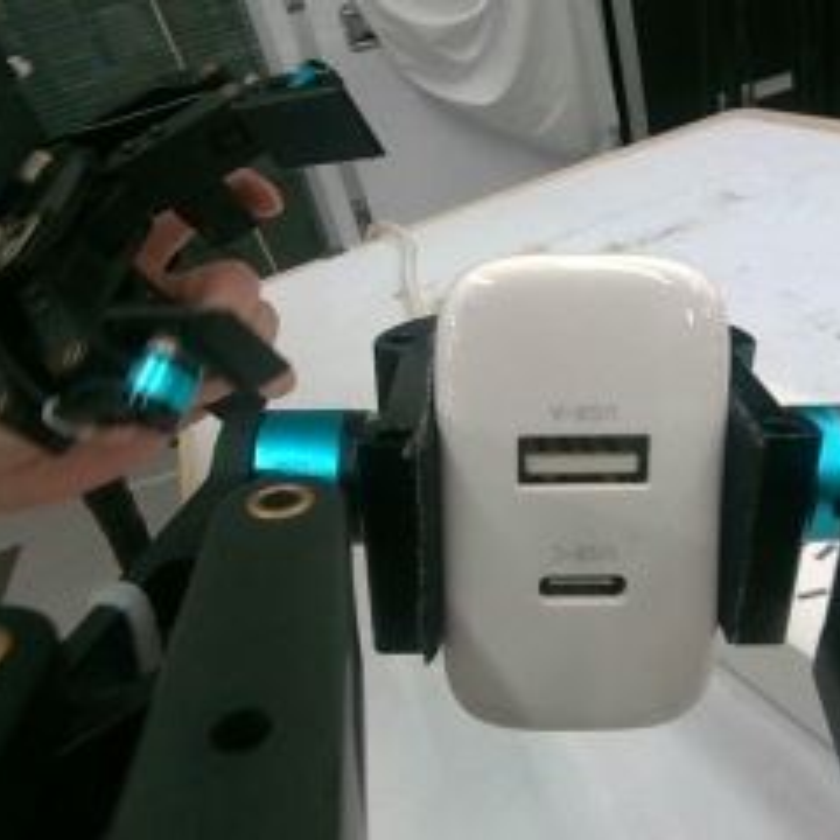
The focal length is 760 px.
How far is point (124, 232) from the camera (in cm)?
22.8
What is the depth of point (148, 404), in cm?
17.0
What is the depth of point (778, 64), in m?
1.64
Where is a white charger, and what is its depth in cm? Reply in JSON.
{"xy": [582, 341], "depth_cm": 8.9}
